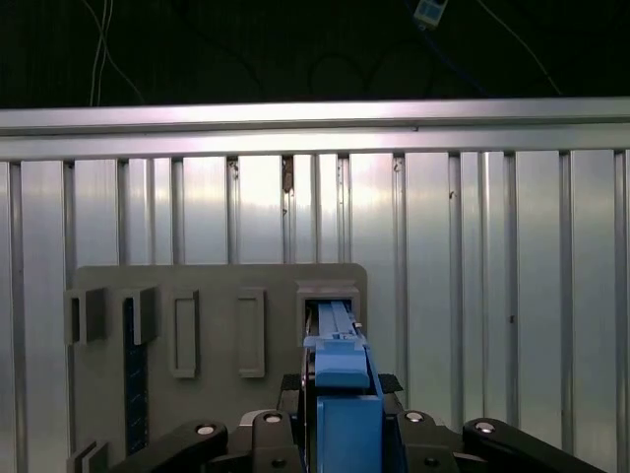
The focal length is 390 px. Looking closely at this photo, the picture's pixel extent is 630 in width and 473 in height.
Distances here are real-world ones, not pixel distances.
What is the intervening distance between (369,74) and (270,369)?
102.0cm

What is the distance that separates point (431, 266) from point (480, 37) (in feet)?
3.560

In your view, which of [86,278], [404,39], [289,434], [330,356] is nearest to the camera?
[289,434]

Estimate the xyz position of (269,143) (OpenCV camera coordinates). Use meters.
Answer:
(-0.031, -0.070, 0.282)

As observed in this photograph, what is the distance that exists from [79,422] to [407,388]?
0.237m

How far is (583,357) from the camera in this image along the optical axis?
0.923ft

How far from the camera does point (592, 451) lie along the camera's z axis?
0.281m

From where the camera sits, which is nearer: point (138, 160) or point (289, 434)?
point (289, 434)

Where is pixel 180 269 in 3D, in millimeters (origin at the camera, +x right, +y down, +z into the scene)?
(-92, 20, 273)

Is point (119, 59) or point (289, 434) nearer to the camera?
point (289, 434)

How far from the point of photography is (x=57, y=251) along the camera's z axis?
0.283 meters

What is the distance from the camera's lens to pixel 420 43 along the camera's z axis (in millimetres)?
1101

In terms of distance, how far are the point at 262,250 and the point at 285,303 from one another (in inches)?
1.62

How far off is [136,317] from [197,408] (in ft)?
0.260

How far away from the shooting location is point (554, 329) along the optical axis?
0.922 ft

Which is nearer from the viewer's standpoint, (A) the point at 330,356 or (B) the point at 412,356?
(A) the point at 330,356

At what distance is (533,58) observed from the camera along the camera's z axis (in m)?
1.100

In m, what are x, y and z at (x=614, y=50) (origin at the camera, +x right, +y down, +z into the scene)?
(0.860, -0.541, 1.101)

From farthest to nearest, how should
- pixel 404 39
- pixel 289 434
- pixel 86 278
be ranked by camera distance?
pixel 404 39
pixel 86 278
pixel 289 434

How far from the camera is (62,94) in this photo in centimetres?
113.0

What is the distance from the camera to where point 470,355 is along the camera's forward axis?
282 millimetres

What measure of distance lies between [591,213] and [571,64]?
109.2 cm

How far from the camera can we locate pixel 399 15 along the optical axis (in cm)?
110.2
